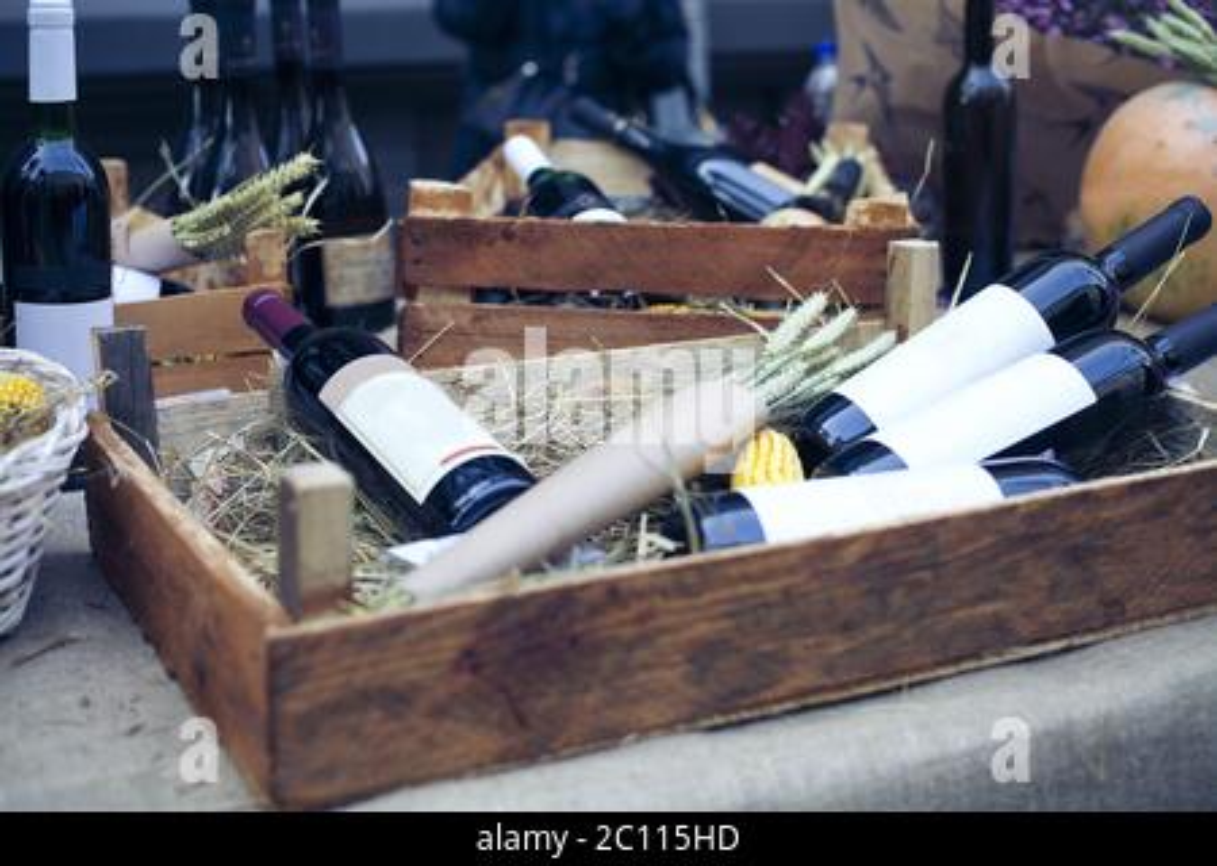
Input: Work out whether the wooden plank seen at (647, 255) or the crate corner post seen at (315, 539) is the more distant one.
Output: the wooden plank
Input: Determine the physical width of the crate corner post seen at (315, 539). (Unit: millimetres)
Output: ~35 mm
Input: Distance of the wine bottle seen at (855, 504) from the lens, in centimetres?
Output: ~127.9 cm
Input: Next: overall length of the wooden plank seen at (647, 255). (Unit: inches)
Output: ~13.6 in
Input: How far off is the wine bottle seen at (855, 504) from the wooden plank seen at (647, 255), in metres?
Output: ~0.511 m
